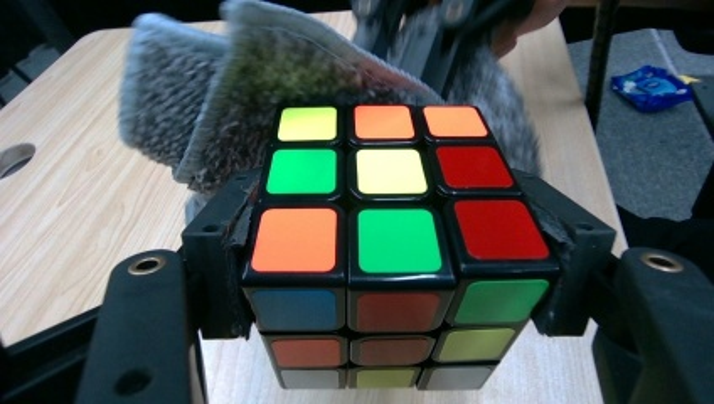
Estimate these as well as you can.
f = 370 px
Prompt: What is the distance between the camera and the blue packet @ x=652, y=90? Give it in centimeters.
Response: 116.7cm.

Prompt: I'm checking: the surface at x=428, y=186 further than 20cm from the camera? Reply YES or NO.
Response: NO.

Prompt: distance from the surface at x=428, y=186 to the blue packet @ x=652, y=90? Give it in centimeters.
Response: 148.3cm.

Prompt: Which of the surface at x=453, y=56 and the surface at x=490, y=327 is at the front, depth-wise?
Response: The surface at x=490, y=327.

